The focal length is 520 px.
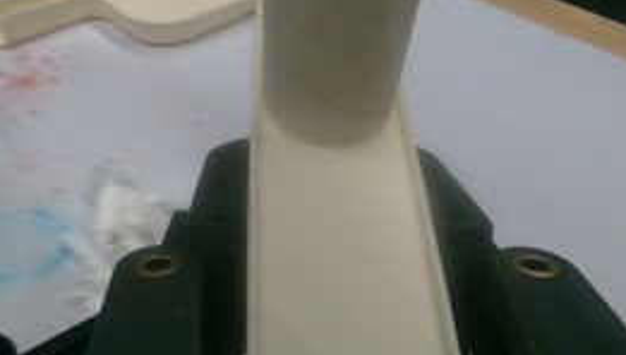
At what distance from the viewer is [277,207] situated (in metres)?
0.083

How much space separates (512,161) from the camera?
0.302 meters

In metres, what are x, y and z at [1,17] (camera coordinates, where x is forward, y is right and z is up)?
(0.337, -0.213, 0.109)

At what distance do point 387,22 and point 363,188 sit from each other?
2.6 centimetres

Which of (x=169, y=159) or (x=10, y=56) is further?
(x=10, y=56)

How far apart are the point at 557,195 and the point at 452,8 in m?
0.201

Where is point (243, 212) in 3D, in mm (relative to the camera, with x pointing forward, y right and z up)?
(85, -11, -6)

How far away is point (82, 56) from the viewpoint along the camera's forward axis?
0.333 metres

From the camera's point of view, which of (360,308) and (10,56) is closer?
(360,308)

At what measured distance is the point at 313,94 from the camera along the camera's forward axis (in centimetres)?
8.9

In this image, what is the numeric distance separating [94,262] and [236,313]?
171 mm

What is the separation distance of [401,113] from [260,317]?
46mm

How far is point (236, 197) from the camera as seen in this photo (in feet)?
0.289

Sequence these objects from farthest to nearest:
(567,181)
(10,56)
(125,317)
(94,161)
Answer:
(10,56), (567,181), (94,161), (125,317)

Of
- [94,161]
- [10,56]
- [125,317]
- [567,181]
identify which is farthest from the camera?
[10,56]

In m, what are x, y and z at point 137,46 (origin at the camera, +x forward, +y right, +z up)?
(0.347, -0.120, 0.090)

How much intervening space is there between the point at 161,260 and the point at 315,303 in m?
0.023

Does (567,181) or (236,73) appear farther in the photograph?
(236,73)

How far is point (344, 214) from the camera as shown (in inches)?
3.26

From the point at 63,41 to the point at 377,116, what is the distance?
0.319m

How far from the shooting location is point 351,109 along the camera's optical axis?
90 mm

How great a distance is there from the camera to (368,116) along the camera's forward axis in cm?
9.2

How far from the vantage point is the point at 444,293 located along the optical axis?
7.5cm
